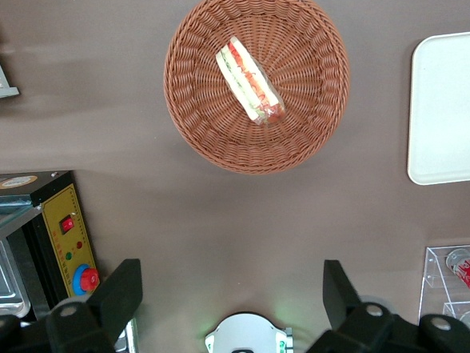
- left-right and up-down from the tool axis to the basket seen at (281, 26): right: 5.3 centimetres and up: 21.7 centimetres
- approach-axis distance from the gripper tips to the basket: 37.9 centimetres
